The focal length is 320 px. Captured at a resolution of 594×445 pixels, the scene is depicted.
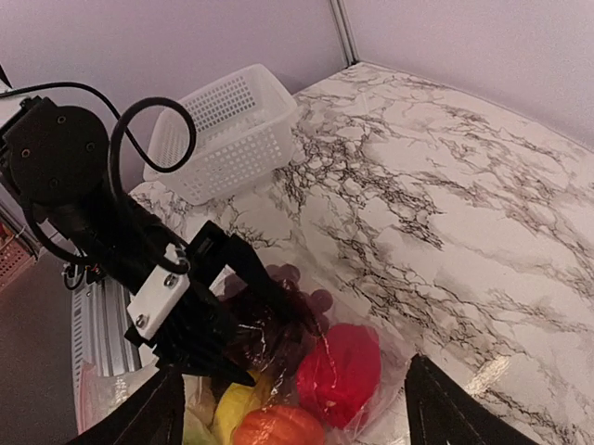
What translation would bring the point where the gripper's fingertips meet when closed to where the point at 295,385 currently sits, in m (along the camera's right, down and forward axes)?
(0.004, 0.076, 0.132)

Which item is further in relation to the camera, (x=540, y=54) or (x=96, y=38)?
(x=96, y=38)

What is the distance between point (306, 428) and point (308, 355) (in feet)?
0.189

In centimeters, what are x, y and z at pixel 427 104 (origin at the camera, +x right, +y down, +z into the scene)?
(26.1, -21.8, 54.0)

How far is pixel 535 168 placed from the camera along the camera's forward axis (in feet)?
1.169

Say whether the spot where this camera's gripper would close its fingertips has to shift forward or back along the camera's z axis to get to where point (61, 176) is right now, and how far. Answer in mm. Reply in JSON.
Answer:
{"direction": "forward", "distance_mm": 36}

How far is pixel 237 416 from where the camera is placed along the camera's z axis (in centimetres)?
21.7

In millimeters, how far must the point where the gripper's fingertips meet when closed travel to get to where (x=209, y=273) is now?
123

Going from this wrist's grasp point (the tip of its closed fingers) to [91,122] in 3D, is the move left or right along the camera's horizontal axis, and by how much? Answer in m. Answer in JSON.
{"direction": "left", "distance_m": 0.106}

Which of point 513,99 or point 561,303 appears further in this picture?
point 513,99

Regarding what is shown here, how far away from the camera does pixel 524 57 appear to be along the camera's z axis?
38.3cm

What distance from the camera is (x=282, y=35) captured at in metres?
0.732

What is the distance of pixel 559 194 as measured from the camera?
315 millimetres

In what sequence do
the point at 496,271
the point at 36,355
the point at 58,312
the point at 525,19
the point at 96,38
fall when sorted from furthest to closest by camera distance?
the point at 96,38 → the point at 58,312 → the point at 36,355 → the point at 525,19 → the point at 496,271

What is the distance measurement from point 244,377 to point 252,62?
2.396ft

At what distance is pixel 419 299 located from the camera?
0.305 m

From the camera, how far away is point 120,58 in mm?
585

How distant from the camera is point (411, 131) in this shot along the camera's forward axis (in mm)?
499

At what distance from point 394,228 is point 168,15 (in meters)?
0.651

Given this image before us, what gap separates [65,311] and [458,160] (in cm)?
71.1

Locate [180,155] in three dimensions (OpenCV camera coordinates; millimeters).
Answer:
(-226, -134, 632)

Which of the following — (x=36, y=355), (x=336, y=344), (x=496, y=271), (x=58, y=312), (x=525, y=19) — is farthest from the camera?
(x=58, y=312)

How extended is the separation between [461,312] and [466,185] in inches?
7.28

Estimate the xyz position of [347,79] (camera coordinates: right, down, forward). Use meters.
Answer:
(0.142, -0.340, 0.717)

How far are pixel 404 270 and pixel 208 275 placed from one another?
0.223 metres

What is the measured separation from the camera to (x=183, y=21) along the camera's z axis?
608 millimetres
